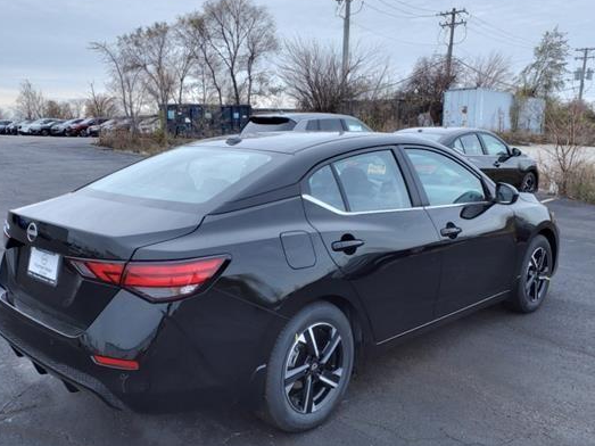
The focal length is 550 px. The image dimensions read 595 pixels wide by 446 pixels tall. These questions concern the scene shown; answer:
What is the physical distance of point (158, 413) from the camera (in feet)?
8.17

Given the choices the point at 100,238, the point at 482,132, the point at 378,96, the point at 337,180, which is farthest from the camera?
the point at 378,96

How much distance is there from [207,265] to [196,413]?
45.5 inches

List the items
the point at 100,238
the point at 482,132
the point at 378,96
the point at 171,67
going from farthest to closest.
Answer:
the point at 171,67 → the point at 378,96 → the point at 482,132 → the point at 100,238

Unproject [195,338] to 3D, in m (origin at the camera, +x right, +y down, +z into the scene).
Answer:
(-0.46, 0.52, 2.43)

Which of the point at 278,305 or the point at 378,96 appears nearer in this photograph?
the point at 278,305

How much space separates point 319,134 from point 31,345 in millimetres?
2175

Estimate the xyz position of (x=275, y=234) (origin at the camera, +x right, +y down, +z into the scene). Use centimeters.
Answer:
(-11, 6, 275)

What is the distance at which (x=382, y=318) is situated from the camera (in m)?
3.30

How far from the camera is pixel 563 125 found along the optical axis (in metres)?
12.2

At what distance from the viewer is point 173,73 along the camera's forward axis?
49269 millimetres

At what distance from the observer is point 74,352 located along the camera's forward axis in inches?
98.4

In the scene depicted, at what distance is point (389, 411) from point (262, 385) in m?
0.92

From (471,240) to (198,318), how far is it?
7.44 ft

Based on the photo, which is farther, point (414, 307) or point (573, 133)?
point (573, 133)

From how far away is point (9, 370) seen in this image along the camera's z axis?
3654 mm

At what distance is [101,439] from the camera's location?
2873 mm

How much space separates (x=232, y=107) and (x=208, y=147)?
31103 millimetres

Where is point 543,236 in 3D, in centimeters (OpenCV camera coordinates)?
(215, 12, 492)

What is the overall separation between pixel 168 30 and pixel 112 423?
168 feet

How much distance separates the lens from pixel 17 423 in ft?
9.91

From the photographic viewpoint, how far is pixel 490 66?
43796mm

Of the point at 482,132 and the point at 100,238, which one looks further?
the point at 482,132
